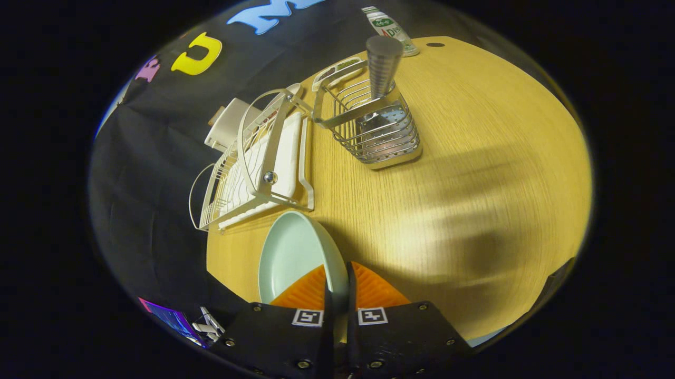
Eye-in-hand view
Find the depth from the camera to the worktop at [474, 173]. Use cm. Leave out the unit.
13.0

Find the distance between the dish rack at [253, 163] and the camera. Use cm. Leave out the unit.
38.4

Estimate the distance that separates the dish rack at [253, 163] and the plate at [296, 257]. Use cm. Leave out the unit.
30.7

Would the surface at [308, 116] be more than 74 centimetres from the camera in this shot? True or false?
False

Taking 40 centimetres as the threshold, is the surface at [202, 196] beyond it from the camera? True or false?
True

